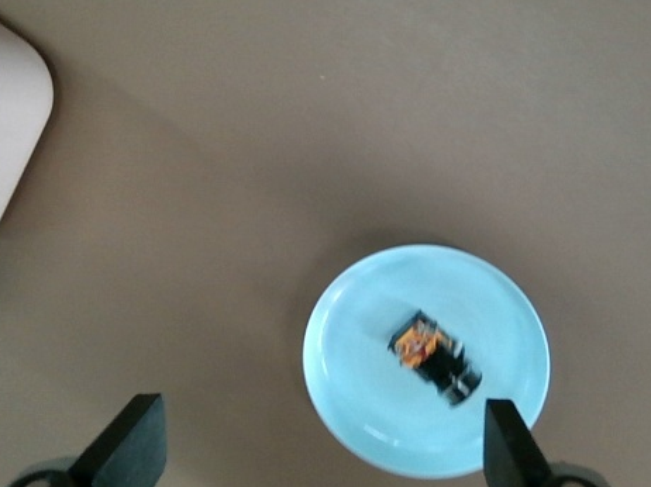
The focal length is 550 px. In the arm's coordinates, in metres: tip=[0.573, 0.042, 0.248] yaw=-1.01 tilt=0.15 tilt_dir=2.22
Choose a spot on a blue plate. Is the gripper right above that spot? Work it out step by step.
Blue plate: at (382, 411)
Going straight down, the gripper lands at: (396, 252)
Offset right in the picture ≈ -0.012 m
Offset up in the picture ≈ -0.130 m
Picture right, in the arm's axes = (cos(yaw), sin(yaw)) = (cos(-1.01), sin(-1.01)) = (0.532, -0.847)
Picture up, in the arm's axes = (-sin(yaw), cos(yaw)) = (0.847, 0.532)
Move = offset right · picture right + offset up · picture up = -0.012 · (0.532, -0.847) + (-0.130) · (0.847, 0.532) = (-0.116, -0.059) m
Goal = tip + move = (0.573, 0.042) + (-0.116, -0.059) = (0.457, -0.017) m
Length of the move = √((-0.116)² + (-0.059)²) = 0.130 m
Lined up (within 0.02 m)? 0.130 ≥ 0.02, so no
